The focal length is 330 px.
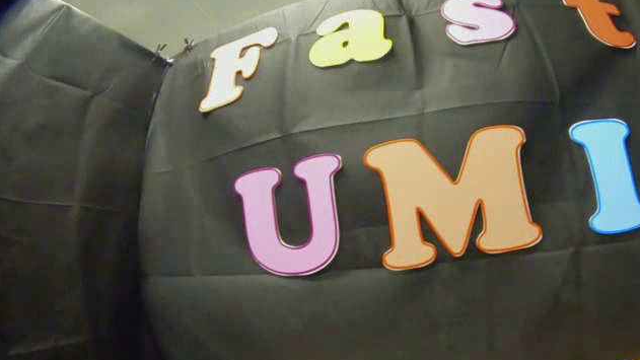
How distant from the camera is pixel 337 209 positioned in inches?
27.74

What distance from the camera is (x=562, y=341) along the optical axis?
16.99 inches

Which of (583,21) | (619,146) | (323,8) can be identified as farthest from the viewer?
(323,8)

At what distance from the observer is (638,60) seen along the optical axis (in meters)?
0.472

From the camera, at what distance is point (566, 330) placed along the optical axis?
1.426 feet

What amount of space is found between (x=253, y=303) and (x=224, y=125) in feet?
1.881

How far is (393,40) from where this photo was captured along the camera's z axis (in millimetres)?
783

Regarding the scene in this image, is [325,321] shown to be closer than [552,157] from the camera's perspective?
No

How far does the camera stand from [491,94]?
63.1 cm

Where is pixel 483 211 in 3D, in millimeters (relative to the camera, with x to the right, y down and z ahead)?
(324, 65, 579)

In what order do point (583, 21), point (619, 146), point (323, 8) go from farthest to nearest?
1. point (323, 8)
2. point (583, 21)
3. point (619, 146)

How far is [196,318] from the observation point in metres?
0.791

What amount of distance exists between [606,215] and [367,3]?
93.6cm

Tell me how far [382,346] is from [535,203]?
1.569ft

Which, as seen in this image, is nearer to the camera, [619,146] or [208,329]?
[619,146]

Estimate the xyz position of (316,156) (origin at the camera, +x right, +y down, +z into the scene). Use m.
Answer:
(-0.009, -0.062, 0.758)

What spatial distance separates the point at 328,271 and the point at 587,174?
2.030ft

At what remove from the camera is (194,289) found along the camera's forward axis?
2.661 ft

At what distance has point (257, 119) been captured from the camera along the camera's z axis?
88.4cm

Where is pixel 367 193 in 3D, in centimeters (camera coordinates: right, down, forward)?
(10.2, 3.2, 68.5)

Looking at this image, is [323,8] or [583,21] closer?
[583,21]

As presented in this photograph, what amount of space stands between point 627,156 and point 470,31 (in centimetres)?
52.9

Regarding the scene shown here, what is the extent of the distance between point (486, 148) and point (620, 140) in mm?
324
